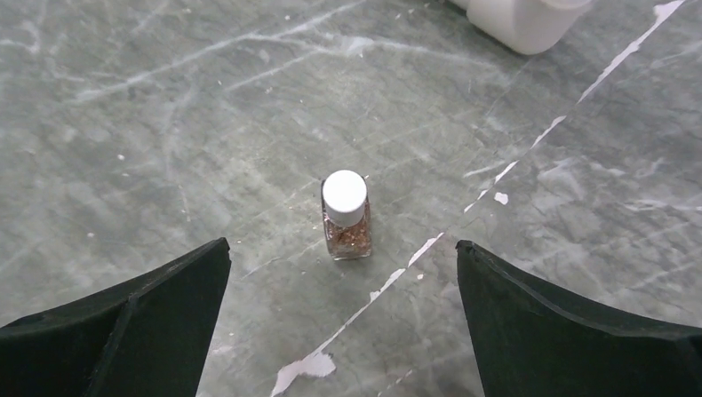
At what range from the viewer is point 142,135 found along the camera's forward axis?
0.709ft

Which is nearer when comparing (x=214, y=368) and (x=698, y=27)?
(x=214, y=368)

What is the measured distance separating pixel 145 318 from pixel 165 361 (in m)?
0.02

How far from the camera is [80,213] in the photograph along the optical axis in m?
0.20

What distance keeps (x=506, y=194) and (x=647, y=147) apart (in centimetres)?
8.6

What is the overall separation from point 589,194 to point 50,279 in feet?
0.94

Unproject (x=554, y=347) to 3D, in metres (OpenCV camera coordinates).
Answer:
(0.039, 0.029, 0.074)

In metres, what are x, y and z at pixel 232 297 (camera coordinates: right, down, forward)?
(-0.059, 0.050, 0.193)

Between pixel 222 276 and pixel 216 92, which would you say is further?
pixel 216 92

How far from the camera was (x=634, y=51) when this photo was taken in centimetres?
22.5

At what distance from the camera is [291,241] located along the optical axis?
0.20m

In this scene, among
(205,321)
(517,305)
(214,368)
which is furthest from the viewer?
(214,368)

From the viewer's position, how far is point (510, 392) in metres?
0.10

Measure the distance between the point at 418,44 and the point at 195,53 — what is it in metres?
0.13

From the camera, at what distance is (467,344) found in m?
0.19

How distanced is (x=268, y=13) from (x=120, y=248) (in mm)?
159

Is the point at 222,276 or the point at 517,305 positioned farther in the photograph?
the point at 222,276

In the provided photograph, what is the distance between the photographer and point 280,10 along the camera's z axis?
235mm

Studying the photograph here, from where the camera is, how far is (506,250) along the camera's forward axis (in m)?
0.20

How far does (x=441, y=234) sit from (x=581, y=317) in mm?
127

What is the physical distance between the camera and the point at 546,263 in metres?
0.20

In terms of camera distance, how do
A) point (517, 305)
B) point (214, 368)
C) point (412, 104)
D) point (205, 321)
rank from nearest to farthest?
1. point (517, 305)
2. point (205, 321)
3. point (214, 368)
4. point (412, 104)

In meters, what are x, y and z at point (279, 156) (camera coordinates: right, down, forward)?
(-0.039, -0.023, 0.212)
